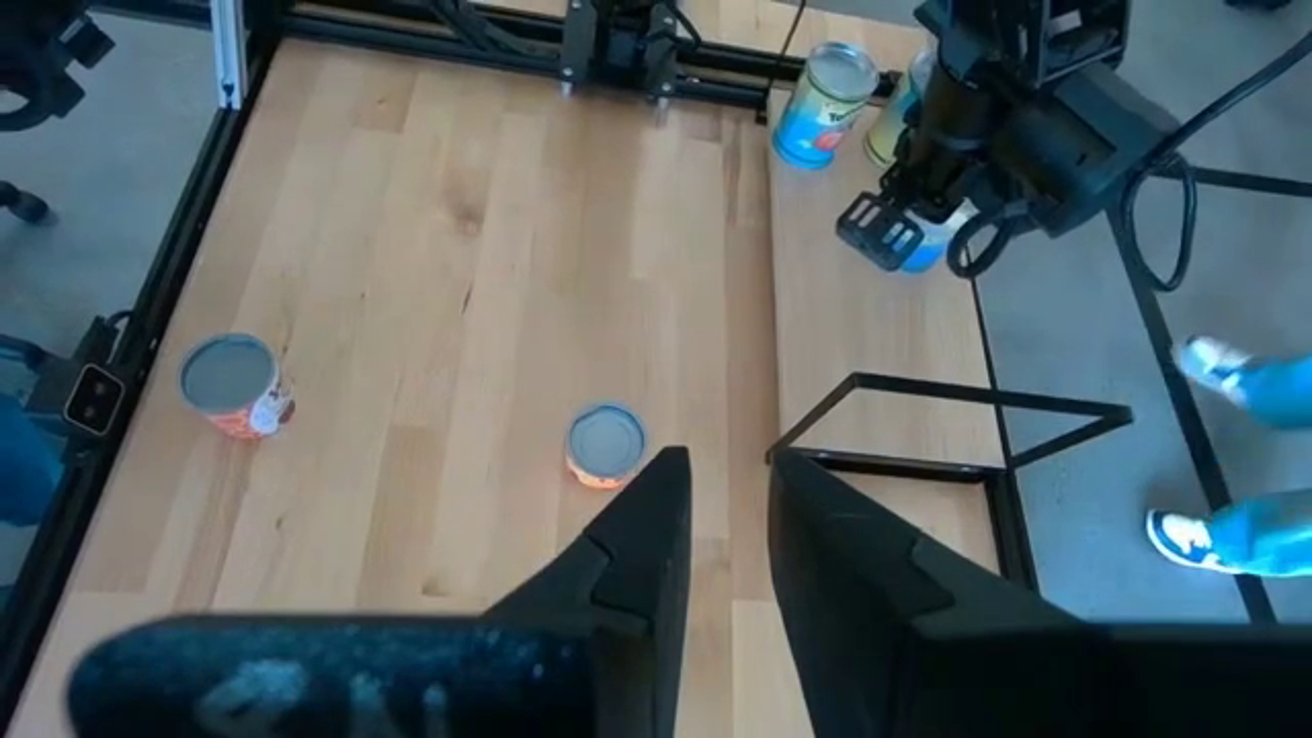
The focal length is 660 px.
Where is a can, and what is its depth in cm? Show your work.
Position in the image: (841, 74)
Edge pixels: (793, 90), (854, 120)
Size in pixels = sqrt((854 - 793)^2 + (120 - 90)^2) = 68 px
Real size ≈ 6.2 cm
Depth = focal length * real size / size in pixels = 660 * 6.2 / 68 = 60.2 cm
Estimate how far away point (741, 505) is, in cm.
55.6
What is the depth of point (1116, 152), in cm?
33.7
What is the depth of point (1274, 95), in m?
2.510
